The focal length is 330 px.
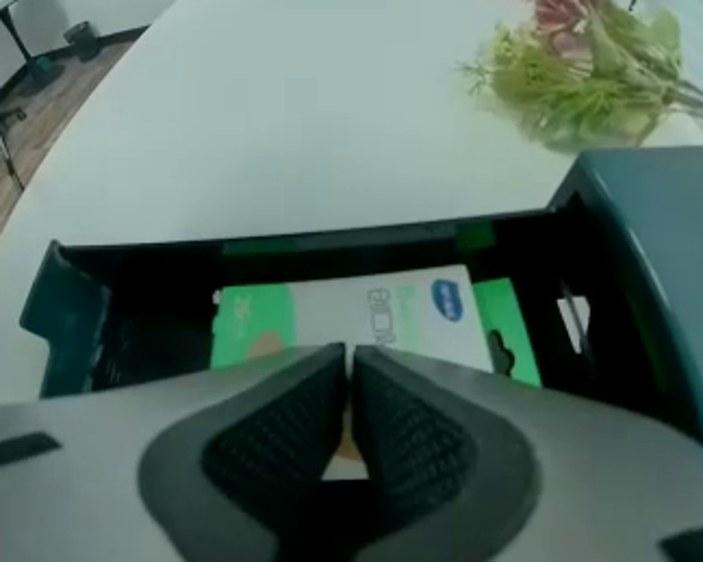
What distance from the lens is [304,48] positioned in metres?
0.260

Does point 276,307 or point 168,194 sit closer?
point 276,307

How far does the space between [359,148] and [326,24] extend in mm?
211

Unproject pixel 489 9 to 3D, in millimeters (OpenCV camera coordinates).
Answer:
(177, -325, 292)

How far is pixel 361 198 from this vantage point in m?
0.184

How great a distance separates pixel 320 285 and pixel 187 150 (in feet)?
0.520

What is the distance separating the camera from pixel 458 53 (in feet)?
0.811

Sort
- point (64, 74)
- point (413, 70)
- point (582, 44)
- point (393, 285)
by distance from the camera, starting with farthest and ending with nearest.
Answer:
point (64, 74), point (413, 70), point (582, 44), point (393, 285)

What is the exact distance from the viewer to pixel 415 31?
10.56 inches

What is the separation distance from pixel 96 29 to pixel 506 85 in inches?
124.52

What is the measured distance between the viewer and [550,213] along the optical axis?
11.2 centimetres

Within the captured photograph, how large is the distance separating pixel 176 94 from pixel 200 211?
0.151 meters

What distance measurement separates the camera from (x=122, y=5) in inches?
60.97

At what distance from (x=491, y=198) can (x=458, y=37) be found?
0.215 m

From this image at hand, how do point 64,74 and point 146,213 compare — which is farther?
point 64,74

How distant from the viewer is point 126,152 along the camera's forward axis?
0.212 metres

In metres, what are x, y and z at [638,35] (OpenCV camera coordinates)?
(0.209, -0.156, 0.140)

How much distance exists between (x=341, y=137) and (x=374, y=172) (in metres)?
0.040

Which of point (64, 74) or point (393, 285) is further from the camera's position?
point (64, 74)

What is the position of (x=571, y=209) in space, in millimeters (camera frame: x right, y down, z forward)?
(89, -24, 115)

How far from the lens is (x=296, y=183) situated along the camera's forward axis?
0.626ft

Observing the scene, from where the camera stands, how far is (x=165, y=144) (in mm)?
213

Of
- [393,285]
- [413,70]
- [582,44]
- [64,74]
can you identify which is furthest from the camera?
[64,74]
